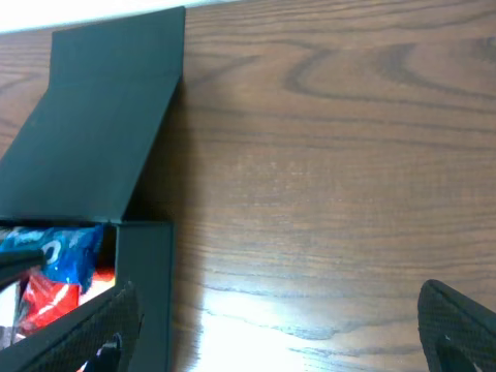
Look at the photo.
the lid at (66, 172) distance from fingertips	32 centimeters.
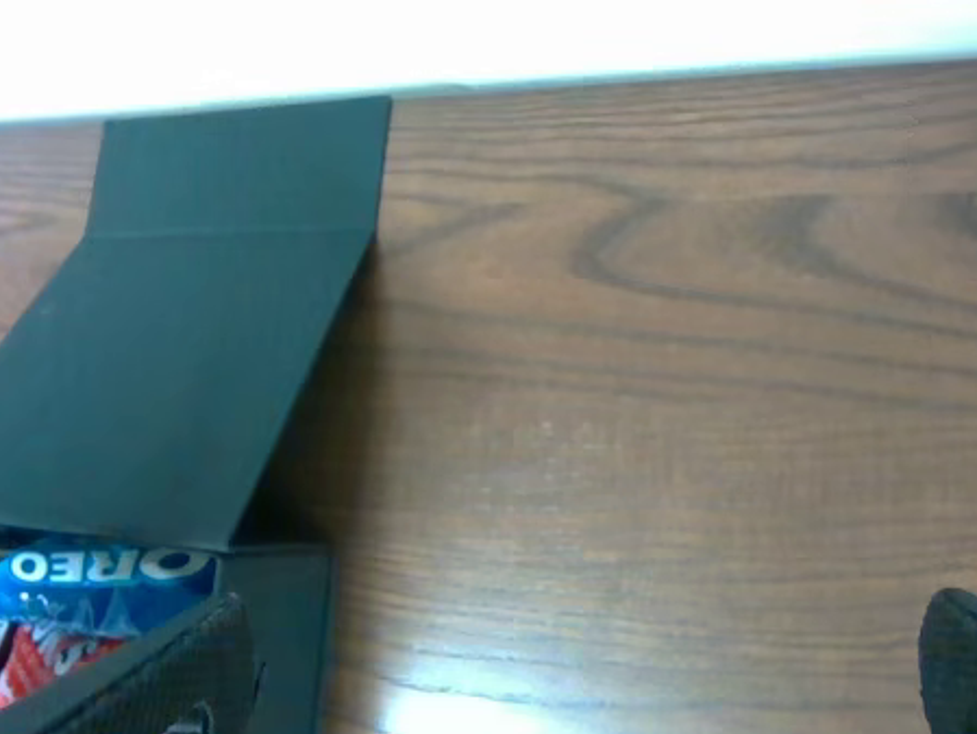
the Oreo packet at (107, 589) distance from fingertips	30 centimeters.
